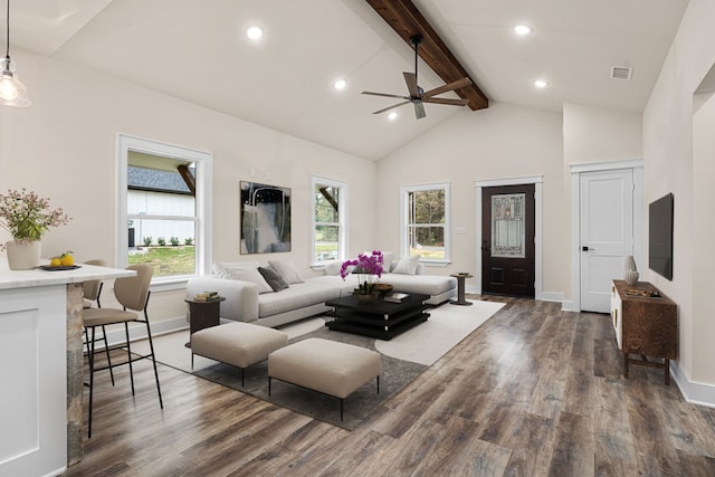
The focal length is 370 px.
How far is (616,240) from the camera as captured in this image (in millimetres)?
5352

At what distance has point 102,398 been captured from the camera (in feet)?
8.83

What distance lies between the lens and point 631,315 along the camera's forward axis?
10.1 ft

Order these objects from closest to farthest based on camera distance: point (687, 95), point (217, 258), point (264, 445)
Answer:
point (264, 445), point (687, 95), point (217, 258)

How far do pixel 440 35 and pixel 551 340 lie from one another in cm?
391

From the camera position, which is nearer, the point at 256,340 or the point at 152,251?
the point at 256,340

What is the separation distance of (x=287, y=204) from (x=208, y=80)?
2317 millimetres

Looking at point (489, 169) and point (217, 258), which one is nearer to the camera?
point (217, 258)

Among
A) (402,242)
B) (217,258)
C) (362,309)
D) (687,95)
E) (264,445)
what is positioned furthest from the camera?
(402,242)

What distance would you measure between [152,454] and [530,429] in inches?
86.7

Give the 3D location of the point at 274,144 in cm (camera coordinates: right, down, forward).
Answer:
(-134, -151, 599)

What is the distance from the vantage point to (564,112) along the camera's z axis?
5.64 metres

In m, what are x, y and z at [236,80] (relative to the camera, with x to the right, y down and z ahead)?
(-1.50, -1.95, 4.60)

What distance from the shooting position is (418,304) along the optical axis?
4754 mm

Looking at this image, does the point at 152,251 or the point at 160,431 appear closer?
the point at 160,431

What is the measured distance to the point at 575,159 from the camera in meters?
5.58

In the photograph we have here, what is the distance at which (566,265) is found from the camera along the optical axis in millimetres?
6055

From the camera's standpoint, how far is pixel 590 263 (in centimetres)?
553

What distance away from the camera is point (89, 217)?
3.79 m

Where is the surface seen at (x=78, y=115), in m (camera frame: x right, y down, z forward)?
(-2.78, -1.22, 3.71)

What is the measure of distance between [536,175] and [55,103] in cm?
685

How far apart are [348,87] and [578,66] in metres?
2.96

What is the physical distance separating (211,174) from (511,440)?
14.7 feet
